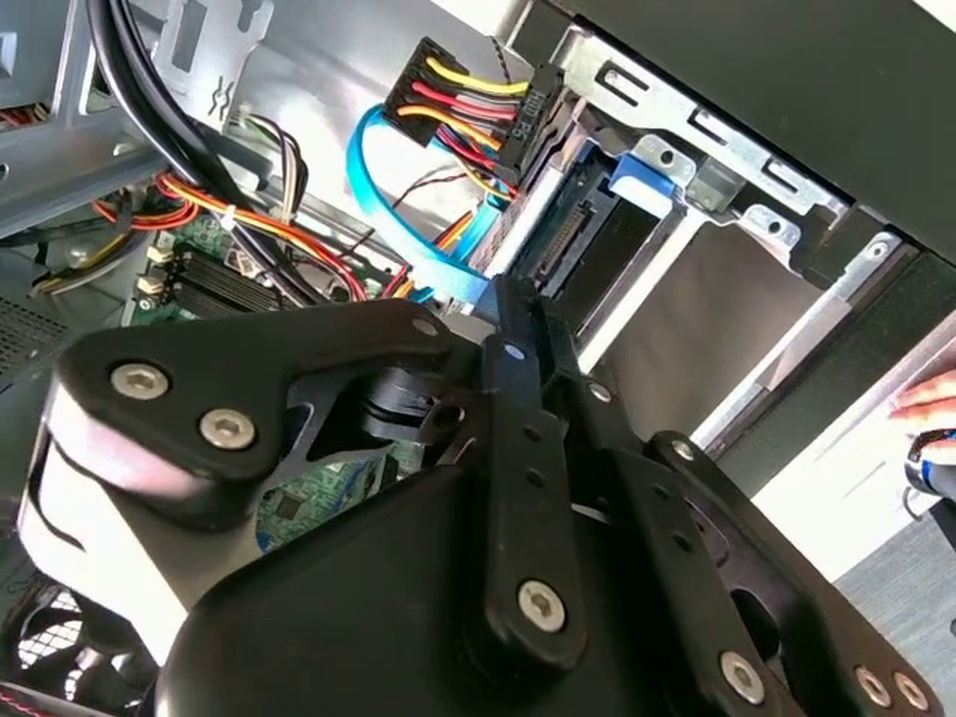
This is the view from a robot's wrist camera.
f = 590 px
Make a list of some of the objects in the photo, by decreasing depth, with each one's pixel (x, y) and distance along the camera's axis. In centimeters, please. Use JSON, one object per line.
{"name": "green circuit board", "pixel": [289, 511], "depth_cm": 41.3}
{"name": "black cable", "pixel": [44, 235], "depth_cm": 32.7}
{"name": "black computer fan", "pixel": [59, 643], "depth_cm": 32.2}
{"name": "orange wire", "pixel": [188, 212], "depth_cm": 28.3}
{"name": "orange wire", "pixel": [296, 236], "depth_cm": 23.3}
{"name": "silver metal bracket", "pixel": [203, 48], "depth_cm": 23.3}
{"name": "black cable", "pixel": [182, 156], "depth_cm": 21.2}
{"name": "black cable", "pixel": [154, 91], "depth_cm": 18.7}
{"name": "silver metal bracket", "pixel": [611, 81], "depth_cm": 13.2}

